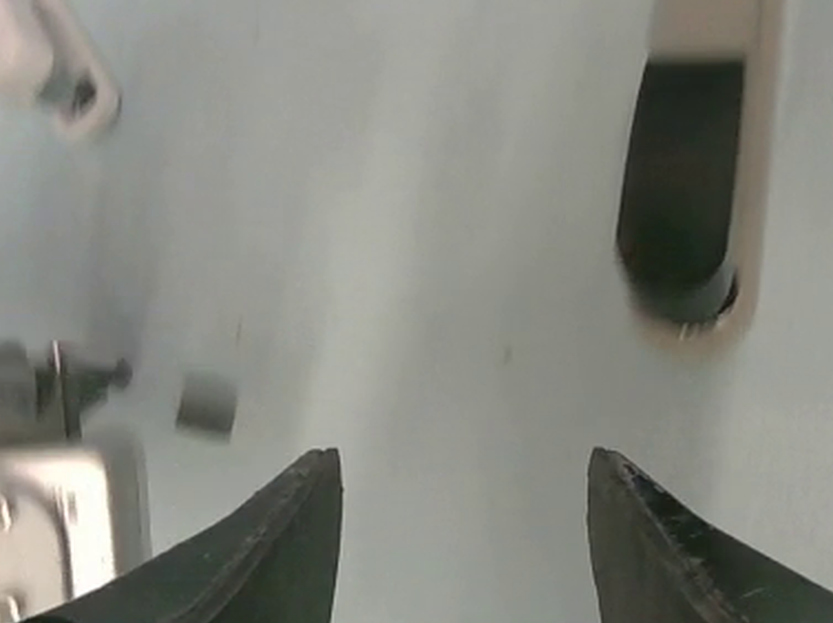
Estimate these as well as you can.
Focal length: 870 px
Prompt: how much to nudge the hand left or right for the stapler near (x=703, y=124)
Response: About 6.0 centimetres right.

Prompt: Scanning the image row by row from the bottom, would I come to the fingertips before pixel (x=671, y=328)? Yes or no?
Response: Yes.

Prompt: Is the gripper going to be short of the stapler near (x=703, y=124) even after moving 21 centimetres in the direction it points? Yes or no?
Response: No.

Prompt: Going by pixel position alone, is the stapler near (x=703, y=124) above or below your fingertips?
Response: In the image, the stapler near (x=703, y=124) is above the fingertips.

